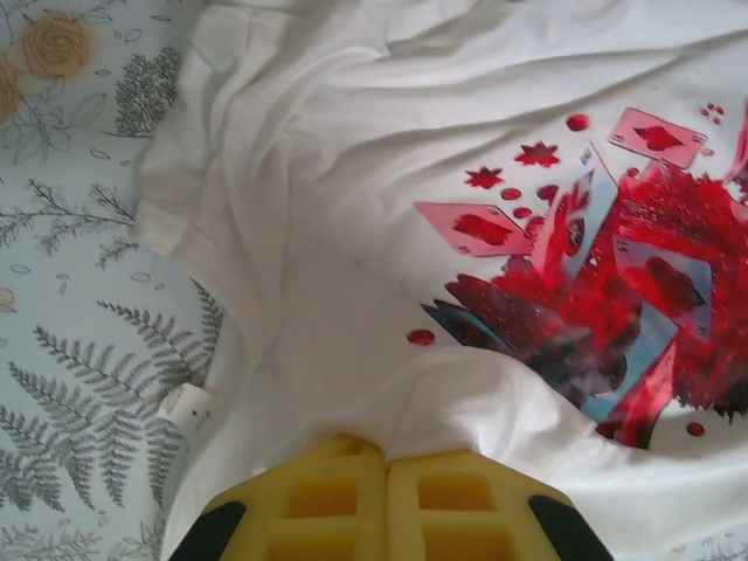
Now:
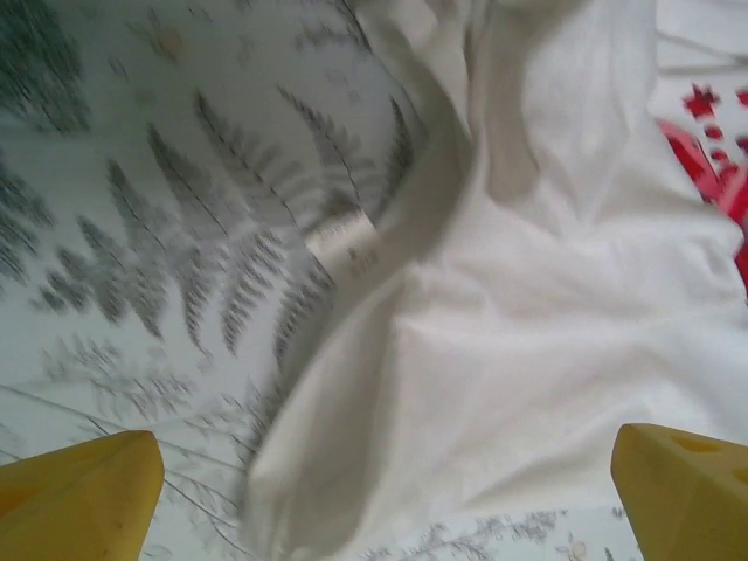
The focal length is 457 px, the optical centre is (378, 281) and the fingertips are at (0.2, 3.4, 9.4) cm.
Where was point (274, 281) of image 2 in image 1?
[138, 445]
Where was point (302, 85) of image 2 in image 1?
[115, 293]
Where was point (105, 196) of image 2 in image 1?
out of view
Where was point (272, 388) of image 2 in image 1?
[160, 523]
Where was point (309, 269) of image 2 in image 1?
[163, 429]
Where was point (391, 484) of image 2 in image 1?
out of view
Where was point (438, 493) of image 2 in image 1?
out of view
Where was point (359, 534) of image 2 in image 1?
out of view
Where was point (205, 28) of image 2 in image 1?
[27, 278]
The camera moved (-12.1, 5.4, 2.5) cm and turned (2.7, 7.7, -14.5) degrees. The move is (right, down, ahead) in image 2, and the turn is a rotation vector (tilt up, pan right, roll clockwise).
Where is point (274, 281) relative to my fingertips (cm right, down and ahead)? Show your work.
Same point in image 1: (138, 445)
Lens distortion: small
With the camera's turn undone = (138, 445) rotated by (-2.7, -7.7, 14.5) degrees = (7, 405)
Shift in x = 7 - 274 = -267 px
Pixels from centre = 7 - 378 = -371 px
Depth = (focal length · move right - pixels from centre · move ahead) / shift = (457 · (-12.1) - (-371) · 2.5) / (-267) = (-5529.7 - (-927.5)) / (-267) = -4602.2 / (-267) = 17.2 cm
Right of the camera = (x - centre x) · depth / focal length = (274 - 378) · 17.2 / 457 = -3.9 cm
Down from the camera = (y - centre y) · depth / focal length = (281 - 281) · 17.2 / 457 = 0.0 cm
From the fingertips = (right, down, depth) - fingertips = (-3.9, 0.0, 17.2) - (0.2, 3.4, 9.4) = (-4.1, -3.4, 7.8) cm
If I closed now, would that point be between the fingertips? no
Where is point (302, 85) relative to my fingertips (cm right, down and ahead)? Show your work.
Same point in image 1: (115, 293)
Lens distortion: small
With the camera's turn undone = (115, 293) rotated by (-2.7, -7.7, 14.5) degrees = (30, 236)
Shift in x = 30 - 302 = -272 px
Pixels from centre = 30 - 378 = -348 px
Depth = (focal length · move right - pixels from centre · move ahead) / shift = (457 · (-12.1) - (-348) · 2.5) / (-272) = (-5529.7 - (-870)) / (-272) = -4659.7 / (-272) = 17.1 cm
Right of the camera = (x - centre x) · depth / focal length = (302 - 378) · 17.1 / 457 = -2.8 cm
Down from the camera = (y - centre y) · depth / focal length = (85 - 281) · 17.1 / 457 = -7.3 cm
From the fingertips = (right, down, depth) - fingertips = (-2.8, -7.3, 17.1) - (0.2, 3.4, 9.4) = (-3.0, -10.7, 7.7) cm
If I closed now, would that point be between the fingertips? no
